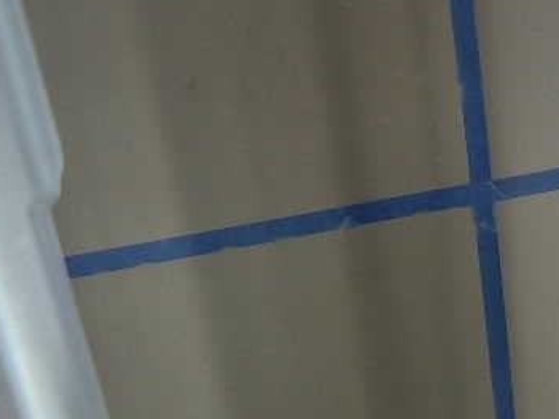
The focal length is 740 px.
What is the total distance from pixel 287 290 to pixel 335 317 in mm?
26

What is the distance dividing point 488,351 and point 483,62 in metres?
0.135

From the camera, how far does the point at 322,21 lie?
30.1 centimetres

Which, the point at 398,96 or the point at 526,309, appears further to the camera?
the point at 526,309

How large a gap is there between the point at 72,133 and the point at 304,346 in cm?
13.6

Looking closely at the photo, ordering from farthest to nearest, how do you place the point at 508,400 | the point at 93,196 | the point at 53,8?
the point at 508,400 > the point at 93,196 > the point at 53,8

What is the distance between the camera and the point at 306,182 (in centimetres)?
31.9

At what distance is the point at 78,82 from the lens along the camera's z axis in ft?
1.004

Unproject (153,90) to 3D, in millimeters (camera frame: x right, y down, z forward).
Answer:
(-50, -48, 308)

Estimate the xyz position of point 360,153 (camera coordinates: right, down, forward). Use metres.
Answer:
(0.035, -0.024, 0.316)

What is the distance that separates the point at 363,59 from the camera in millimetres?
306

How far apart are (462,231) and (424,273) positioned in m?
0.026

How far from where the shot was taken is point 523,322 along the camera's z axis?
0.339 metres

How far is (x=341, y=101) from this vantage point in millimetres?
310

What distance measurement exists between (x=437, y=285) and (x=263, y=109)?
11.2cm

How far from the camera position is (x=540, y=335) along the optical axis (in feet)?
1.119

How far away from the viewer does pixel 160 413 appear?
34.7 centimetres

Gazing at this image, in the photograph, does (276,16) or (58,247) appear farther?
(58,247)

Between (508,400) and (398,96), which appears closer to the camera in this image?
(398,96)

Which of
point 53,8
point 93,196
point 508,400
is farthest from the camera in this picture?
point 508,400

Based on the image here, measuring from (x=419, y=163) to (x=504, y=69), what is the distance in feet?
0.174

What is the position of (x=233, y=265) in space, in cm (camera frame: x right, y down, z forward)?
(-2.0, 2.4, 32.8)

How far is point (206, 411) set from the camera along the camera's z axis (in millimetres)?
347
